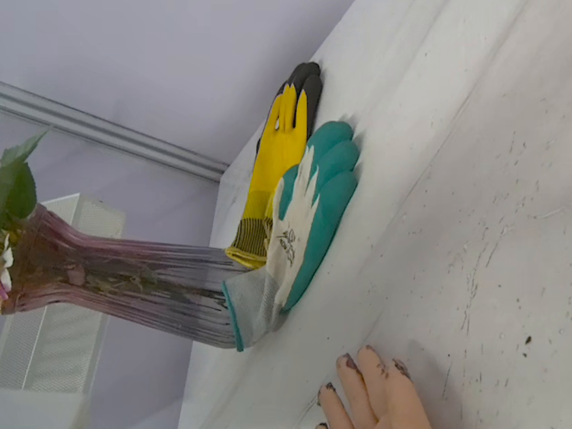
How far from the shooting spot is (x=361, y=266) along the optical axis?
354 mm

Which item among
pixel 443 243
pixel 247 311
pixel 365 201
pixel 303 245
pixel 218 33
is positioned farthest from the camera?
pixel 218 33

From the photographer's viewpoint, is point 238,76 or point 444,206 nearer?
point 444,206

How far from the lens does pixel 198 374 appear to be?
0.716 meters

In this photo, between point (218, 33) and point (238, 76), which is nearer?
point (218, 33)

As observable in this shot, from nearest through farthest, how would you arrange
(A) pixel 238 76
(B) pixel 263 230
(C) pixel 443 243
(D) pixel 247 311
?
(C) pixel 443 243 → (D) pixel 247 311 → (B) pixel 263 230 → (A) pixel 238 76

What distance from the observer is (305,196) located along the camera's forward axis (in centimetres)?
43.9

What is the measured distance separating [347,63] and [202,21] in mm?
231

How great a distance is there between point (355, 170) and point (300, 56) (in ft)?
0.959

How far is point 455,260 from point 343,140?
0.636 feet

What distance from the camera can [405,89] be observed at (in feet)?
1.182

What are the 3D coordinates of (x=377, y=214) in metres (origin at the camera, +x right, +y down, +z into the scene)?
(0.071, 0.000, 0.353)

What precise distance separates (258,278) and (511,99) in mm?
313

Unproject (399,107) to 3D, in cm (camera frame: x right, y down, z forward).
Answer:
(9.0, -8.0, 36.2)

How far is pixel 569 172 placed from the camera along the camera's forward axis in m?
0.193

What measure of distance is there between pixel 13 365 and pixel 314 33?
0.572 m

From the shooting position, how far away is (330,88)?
0.517 metres

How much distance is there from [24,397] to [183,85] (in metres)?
0.670

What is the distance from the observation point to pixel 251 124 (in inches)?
32.14

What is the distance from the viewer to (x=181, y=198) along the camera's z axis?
0.918 metres

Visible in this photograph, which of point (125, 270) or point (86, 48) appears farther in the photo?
point (86, 48)

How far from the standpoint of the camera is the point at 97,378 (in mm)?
784

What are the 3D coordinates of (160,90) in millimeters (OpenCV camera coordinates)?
(-171, -168, 785)
